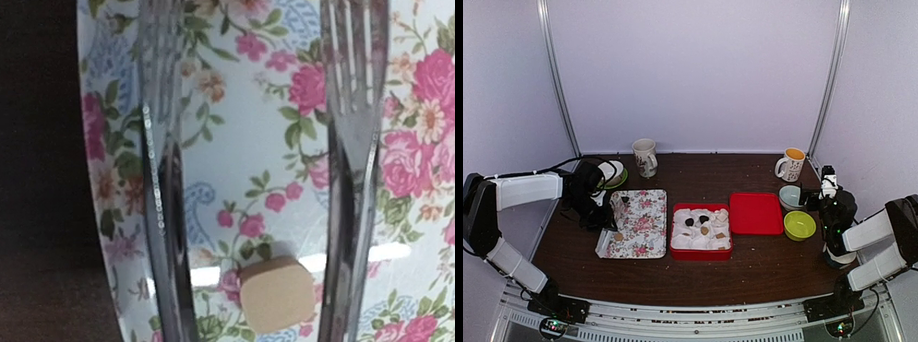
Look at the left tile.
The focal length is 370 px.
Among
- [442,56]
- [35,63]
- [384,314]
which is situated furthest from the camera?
[384,314]

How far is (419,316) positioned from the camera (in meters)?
0.154

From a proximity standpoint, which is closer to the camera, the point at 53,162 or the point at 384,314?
the point at 53,162

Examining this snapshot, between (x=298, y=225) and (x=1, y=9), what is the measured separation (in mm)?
128

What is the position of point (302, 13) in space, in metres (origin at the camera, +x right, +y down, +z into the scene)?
(0.024, -0.053, 0.114)

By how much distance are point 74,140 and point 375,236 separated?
4.63 inches

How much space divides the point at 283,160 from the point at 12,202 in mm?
95

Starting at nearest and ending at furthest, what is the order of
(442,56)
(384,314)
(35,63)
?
1. (35,63)
2. (442,56)
3. (384,314)

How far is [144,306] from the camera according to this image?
0.405 ft

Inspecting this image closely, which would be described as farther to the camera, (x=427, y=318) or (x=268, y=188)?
(x=427, y=318)

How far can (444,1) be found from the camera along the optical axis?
0.122 metres

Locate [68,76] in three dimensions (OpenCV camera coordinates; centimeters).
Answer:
(-5.1, -3.0, 10.9)

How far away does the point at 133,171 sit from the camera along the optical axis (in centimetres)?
11.7

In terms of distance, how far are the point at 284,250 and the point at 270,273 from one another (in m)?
0.013

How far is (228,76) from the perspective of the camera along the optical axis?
115 mm

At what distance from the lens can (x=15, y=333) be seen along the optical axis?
0.123m

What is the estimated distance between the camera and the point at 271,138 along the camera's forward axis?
121mm

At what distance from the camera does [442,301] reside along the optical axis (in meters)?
0.155

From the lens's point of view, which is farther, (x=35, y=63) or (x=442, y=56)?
(x=442, y=56)

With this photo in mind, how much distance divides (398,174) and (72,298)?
0.134 m

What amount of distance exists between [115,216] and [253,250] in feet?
0.165

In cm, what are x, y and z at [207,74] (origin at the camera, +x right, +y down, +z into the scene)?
(-0.6, -3.0, 11.4)

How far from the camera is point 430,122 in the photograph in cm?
13.1
